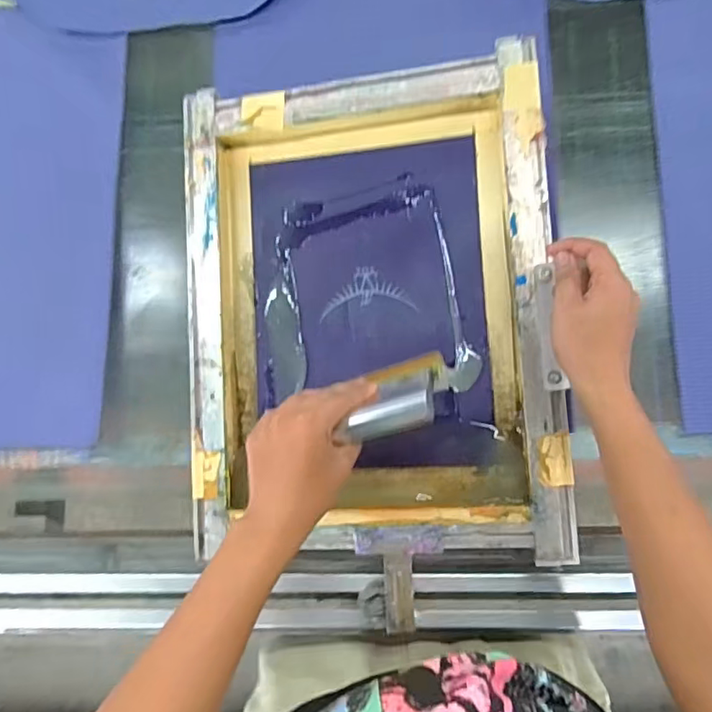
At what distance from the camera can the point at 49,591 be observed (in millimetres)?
616

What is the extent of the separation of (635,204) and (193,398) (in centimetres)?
52.3

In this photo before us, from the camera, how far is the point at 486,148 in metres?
0.581

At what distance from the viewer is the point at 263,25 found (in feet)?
2.248

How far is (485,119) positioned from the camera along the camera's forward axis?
577 mm

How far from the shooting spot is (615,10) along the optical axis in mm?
648

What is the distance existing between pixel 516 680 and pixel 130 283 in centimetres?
55.3

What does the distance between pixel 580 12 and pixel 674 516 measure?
0.575 meters

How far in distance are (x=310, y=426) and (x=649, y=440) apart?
25.0 centimetres

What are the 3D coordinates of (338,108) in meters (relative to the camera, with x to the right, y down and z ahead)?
(-0.018, -0.258, 0.597)

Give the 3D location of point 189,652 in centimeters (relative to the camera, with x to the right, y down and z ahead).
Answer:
(-10.8, 19.4, 37.0)

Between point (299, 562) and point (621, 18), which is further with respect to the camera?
point (621, 18)

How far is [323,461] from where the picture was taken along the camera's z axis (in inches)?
17.34

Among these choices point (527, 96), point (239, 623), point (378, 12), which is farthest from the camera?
point (378, 12)

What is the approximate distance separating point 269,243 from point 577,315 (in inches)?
13.25

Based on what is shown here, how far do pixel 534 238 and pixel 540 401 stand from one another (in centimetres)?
15.7

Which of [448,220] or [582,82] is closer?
[448,220]

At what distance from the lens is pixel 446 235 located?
580mm

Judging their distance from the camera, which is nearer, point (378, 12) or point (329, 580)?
point (329, 580)

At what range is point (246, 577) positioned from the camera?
401mm

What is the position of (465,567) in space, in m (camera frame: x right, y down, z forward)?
(0.112, 0.217, 0.571)

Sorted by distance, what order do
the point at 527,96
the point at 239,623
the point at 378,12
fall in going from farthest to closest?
the point at 378,12 > the point at 527,96 > the point at 239,623

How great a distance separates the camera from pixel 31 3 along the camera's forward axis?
0.723 metres
